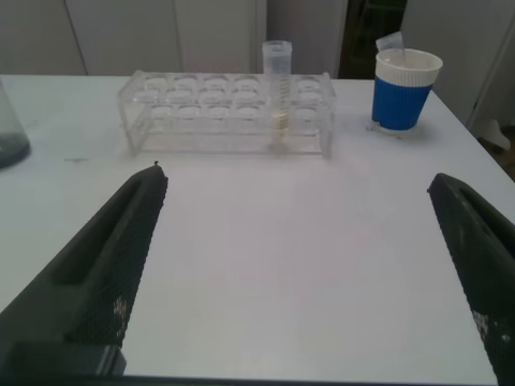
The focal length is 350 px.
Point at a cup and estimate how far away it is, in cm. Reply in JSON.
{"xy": [406, 71], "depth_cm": 39.7}
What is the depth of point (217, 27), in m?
1.116
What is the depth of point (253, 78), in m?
0.424
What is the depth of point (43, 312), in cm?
6.9
